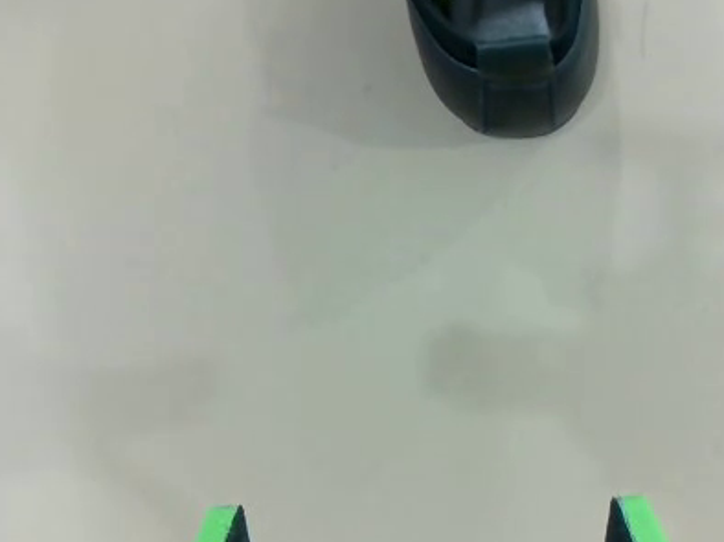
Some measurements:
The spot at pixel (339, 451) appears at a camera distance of 33.5 cm.
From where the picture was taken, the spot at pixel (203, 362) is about 34.8 cm away.
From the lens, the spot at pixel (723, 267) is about 28.4 cm away.
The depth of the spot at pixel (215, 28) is 32.9 cm.
